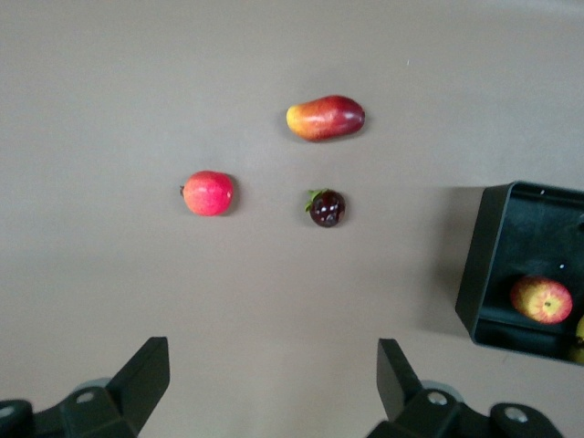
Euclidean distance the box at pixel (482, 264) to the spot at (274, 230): 13.2 inches
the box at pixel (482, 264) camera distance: 20.6 inches
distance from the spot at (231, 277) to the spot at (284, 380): 8.5 inches
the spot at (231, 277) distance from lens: 25.4 inches
